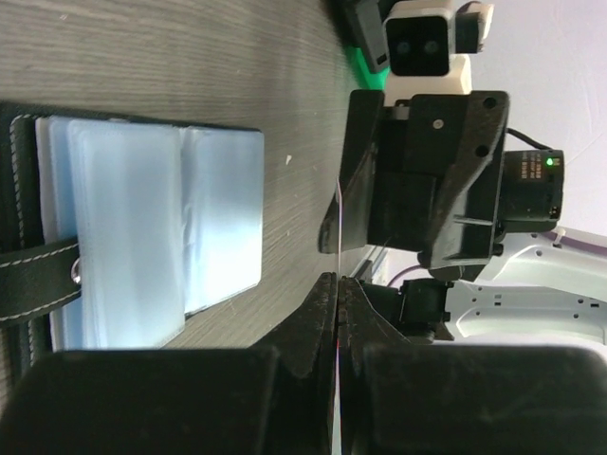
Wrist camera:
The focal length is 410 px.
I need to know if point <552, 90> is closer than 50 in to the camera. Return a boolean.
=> true
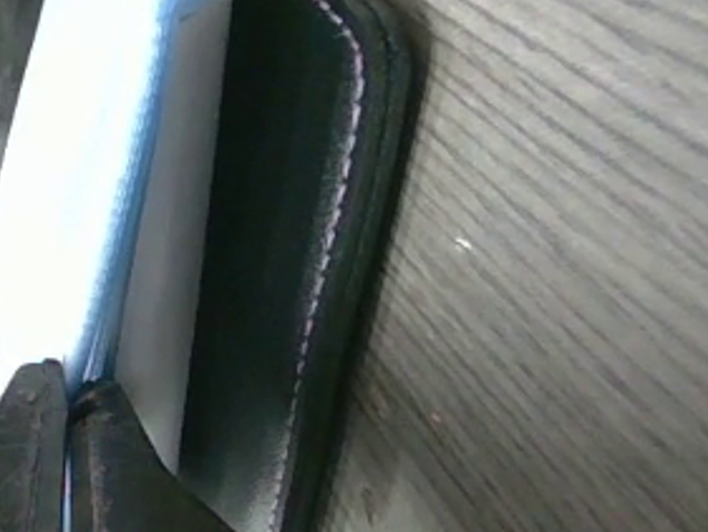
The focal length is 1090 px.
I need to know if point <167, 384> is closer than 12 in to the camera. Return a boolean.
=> true
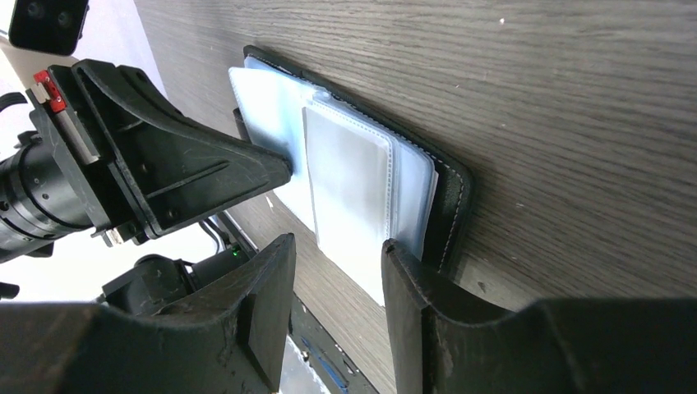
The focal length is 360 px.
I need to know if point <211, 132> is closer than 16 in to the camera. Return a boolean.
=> true
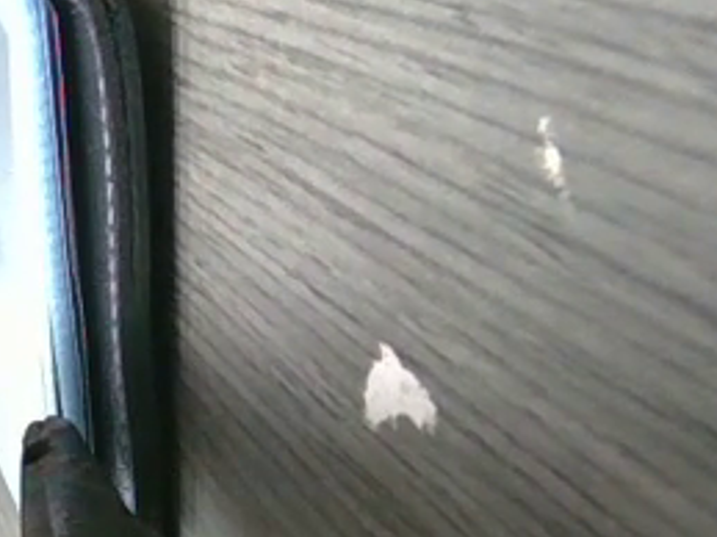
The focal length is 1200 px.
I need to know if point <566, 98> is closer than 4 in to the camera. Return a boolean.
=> true
